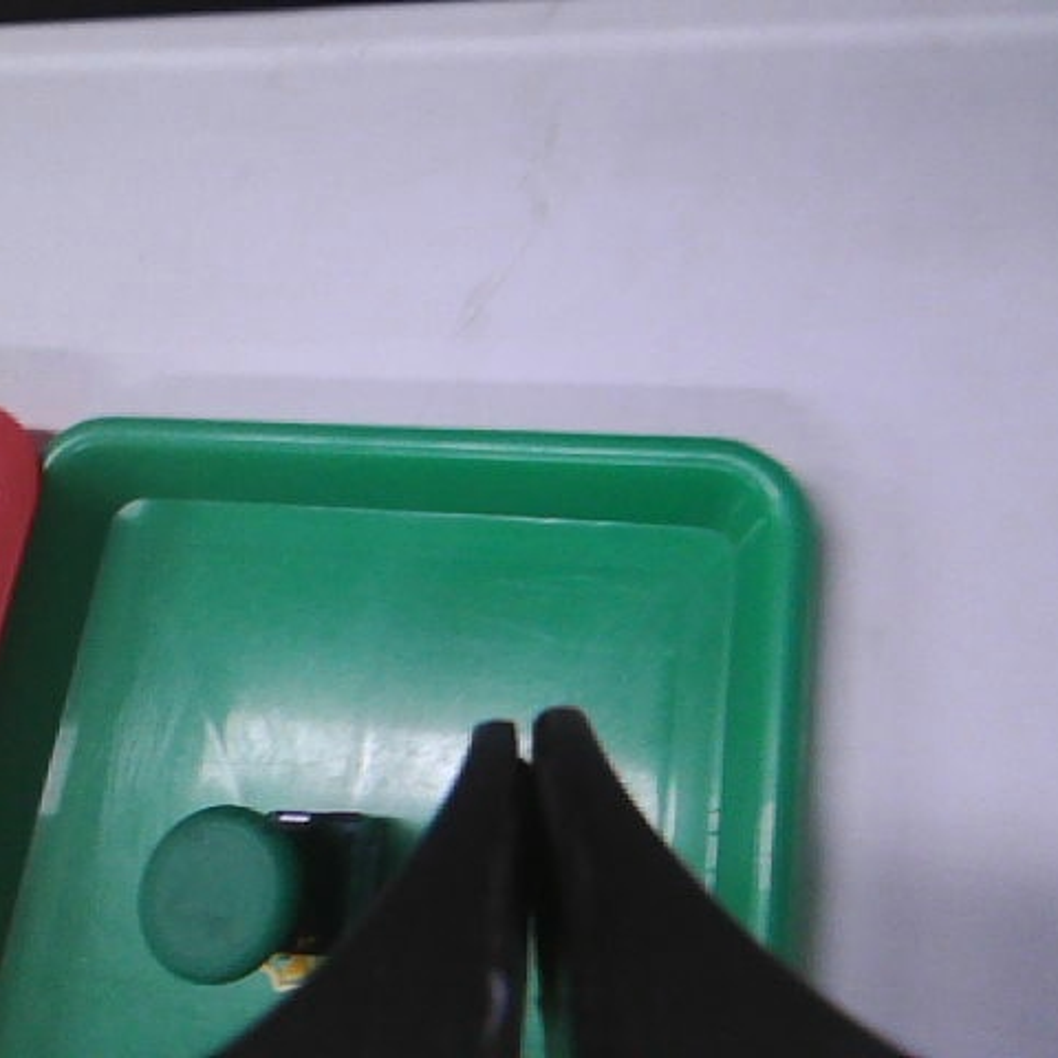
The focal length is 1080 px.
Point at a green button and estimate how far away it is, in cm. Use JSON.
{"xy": [221, 887], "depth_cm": 24.8}
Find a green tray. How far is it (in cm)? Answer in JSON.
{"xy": [270, 618], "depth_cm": 35.4}
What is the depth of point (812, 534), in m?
0.30
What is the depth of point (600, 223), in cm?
37.4
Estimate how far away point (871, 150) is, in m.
0.36
